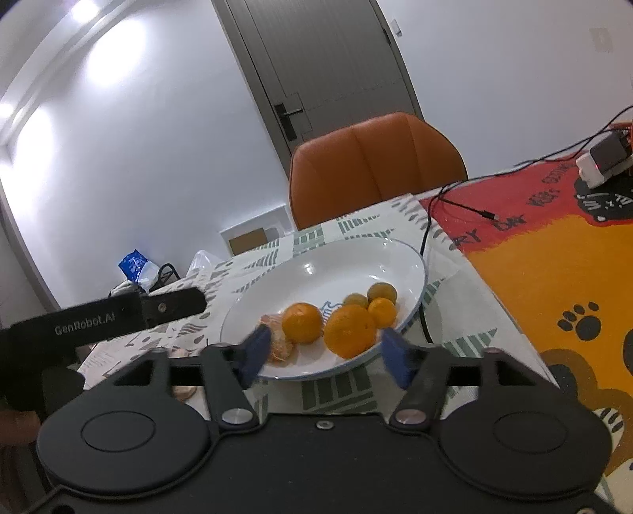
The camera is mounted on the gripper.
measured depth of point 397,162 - 75.7 centimetres
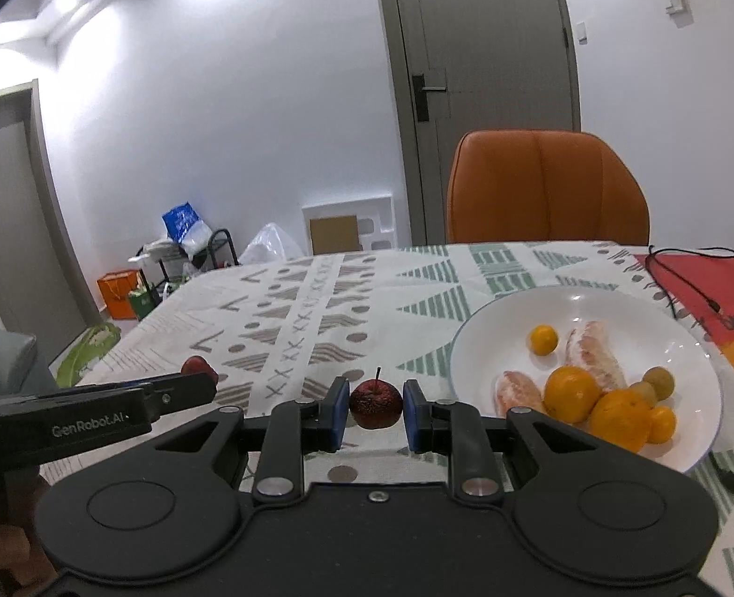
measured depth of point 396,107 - 143.1 centimetres
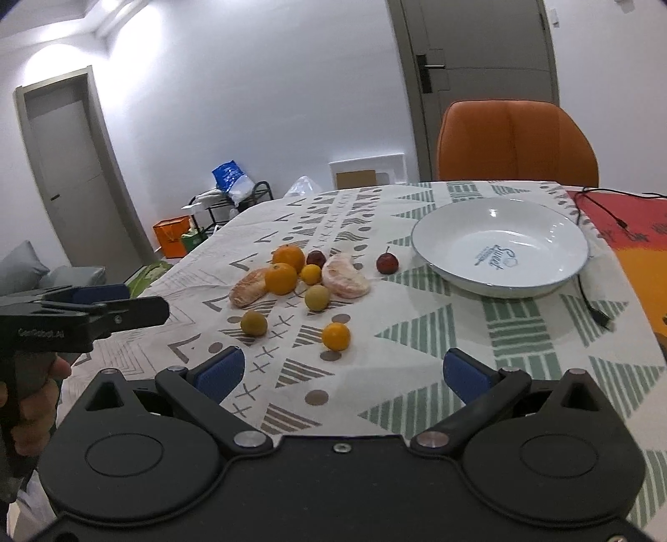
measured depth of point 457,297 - 29.4 centimetres
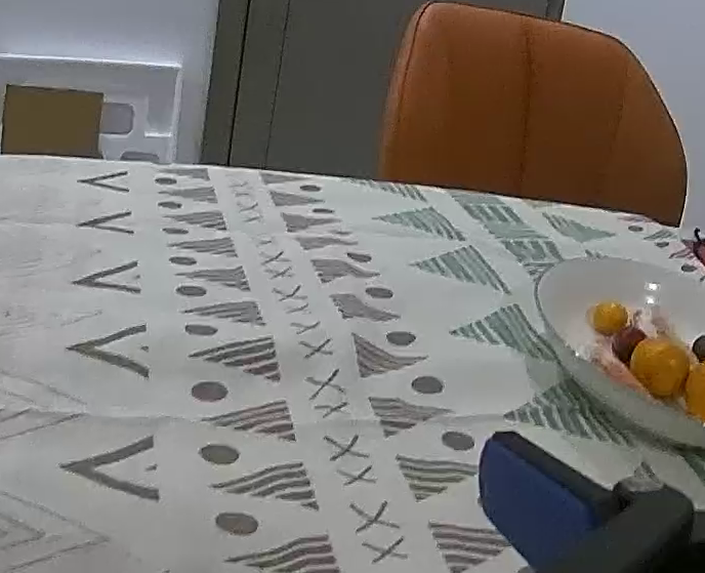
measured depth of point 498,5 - 185.2 centimetres
